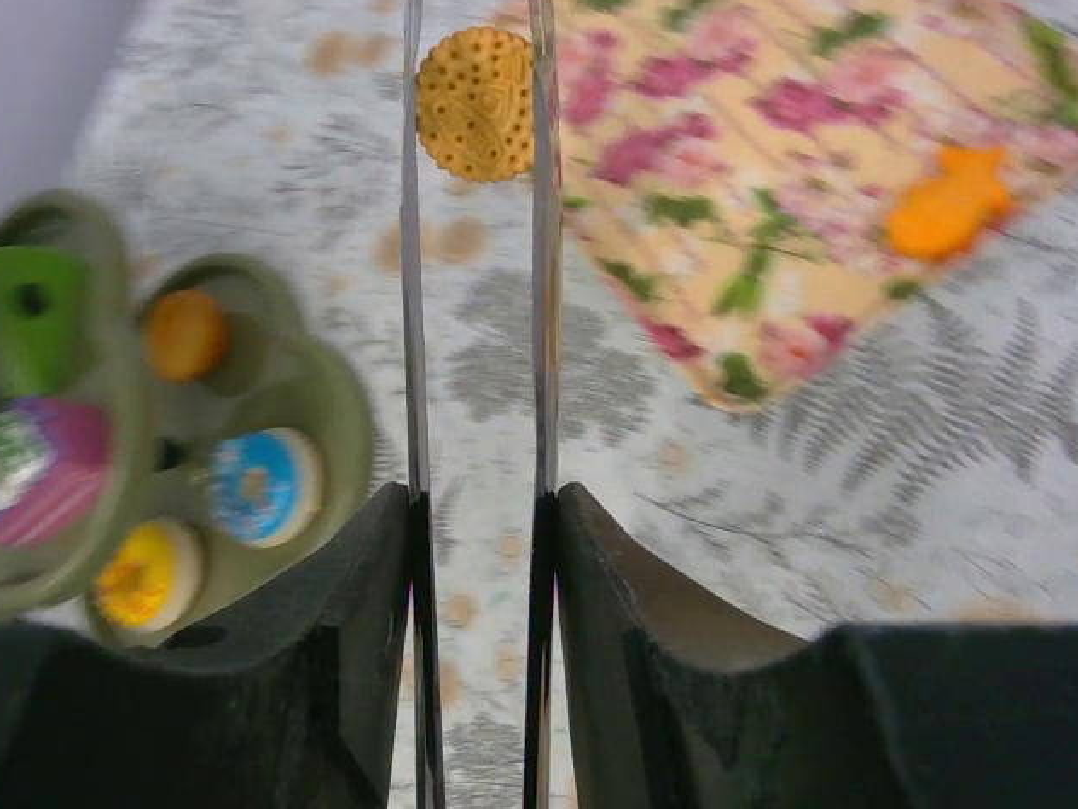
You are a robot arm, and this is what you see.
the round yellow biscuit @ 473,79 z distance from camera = 17.7 centimetres
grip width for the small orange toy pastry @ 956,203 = 3.3 centimetres
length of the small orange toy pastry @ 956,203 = 6.2 centimetres
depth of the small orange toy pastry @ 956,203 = 31.4 centimetres
